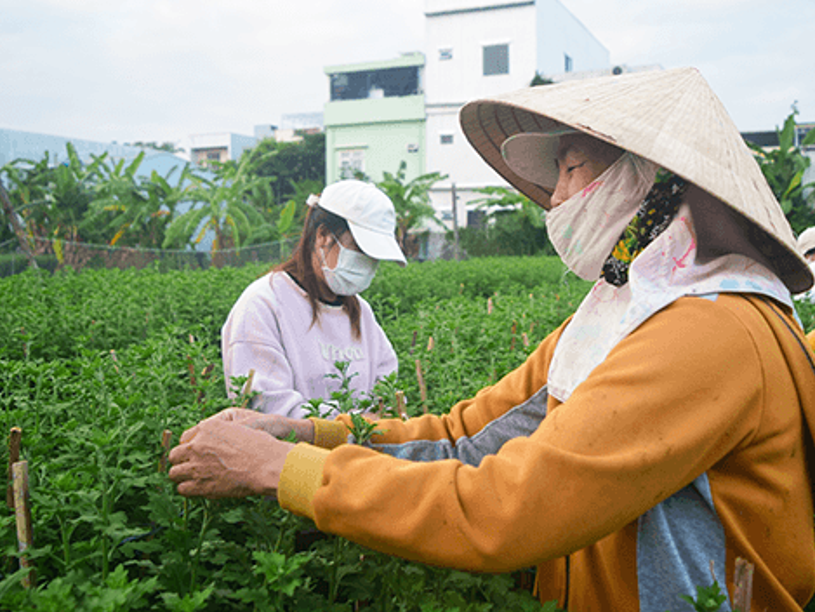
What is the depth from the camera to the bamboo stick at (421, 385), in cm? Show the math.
Edges: (417, 358), (426, 413)
Physical size across the line of sight ≈ 20.7 cm
Size in the image = √((426 - 417)² + (413 - 358)²) = 56 px
Focal length ≈ 700 px
Depth = focal length · physical size / size in the image = 700 · 20.7 / 56 = 258.8 cm
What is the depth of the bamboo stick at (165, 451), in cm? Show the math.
Edges: (168, 429), (163, 472)
Physical size across the line of sight ≈ 9.7 cm
Size in the image = √((168 - 163)² + (472 - 429)²) = 43 px
Depth = focal length · physical size / size in the image = 700 · 9.7 / 43 = 157.9 cm
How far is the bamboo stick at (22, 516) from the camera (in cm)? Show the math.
Edges: (19, 460), (26, 586)
Physical size across the line of sight ≈ 23.6 cm
Size in the image = √((26 - 19)² + (586 - 460)²) = 126 px
Depth = focal length · physical size / size in the image = 700 · 23.6 / 126 = 131.1 cm
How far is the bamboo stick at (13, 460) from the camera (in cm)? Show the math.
Edges: (15, 426), (10, 509)
Physical size across the line of sight ≈ 17.5 cm
Size in the image = √((15 - 10)² + (509 - 426)²) = 83 px
Depth = focal length · physical size / size in the image = 700 · 17.5 / 83 = 147.6 cm
